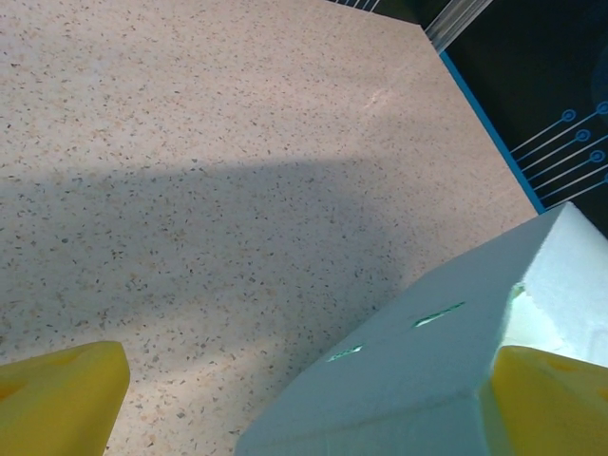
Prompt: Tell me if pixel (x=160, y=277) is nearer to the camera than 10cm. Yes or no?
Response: No

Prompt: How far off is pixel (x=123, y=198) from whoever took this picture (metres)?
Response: Pixel (x=123, y=198) sits about 0.251m away.

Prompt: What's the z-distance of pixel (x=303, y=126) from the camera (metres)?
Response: Close to 0.376m.

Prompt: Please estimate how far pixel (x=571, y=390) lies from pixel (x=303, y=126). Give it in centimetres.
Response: Close to 34.0cm.

